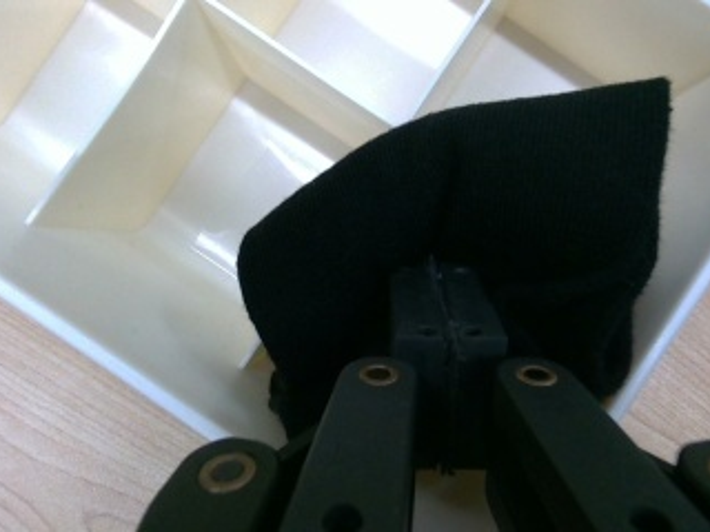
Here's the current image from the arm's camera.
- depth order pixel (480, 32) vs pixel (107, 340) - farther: Pixel (480, 32)
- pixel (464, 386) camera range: 7.8 cm
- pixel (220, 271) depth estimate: 15.6 cm
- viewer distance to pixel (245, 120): 15.6 cm
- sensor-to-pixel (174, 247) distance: 15.7 cm
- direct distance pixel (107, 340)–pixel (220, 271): 7.3 cm
